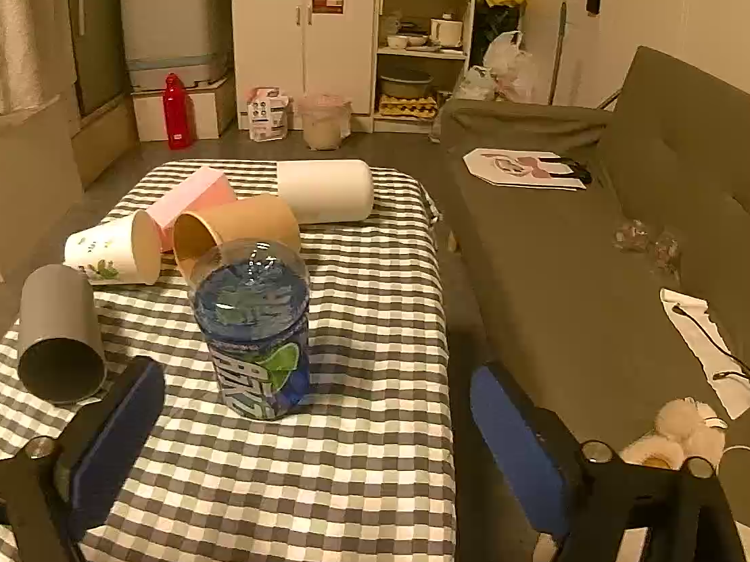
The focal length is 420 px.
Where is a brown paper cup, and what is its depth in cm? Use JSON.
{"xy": [265, 218], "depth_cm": 35.4}
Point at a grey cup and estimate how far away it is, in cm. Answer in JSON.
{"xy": [62, 359], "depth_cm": 29.1}
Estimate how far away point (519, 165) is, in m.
1.073
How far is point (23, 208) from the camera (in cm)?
121.8
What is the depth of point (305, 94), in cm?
203.6
